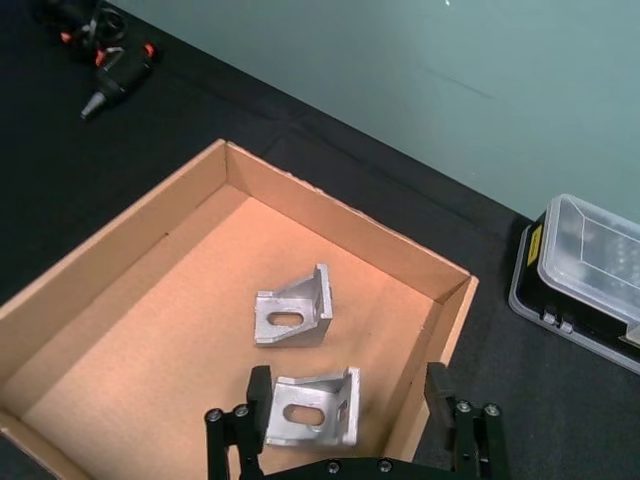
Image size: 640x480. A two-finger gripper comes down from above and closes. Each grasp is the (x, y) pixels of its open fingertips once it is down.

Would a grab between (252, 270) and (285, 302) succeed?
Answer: No

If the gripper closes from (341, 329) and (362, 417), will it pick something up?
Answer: No

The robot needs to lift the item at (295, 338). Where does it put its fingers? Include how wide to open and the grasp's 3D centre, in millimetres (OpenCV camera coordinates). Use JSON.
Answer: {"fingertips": [[290, 278], [304, 355]], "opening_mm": 51, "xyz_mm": [-13, 45, 239]}

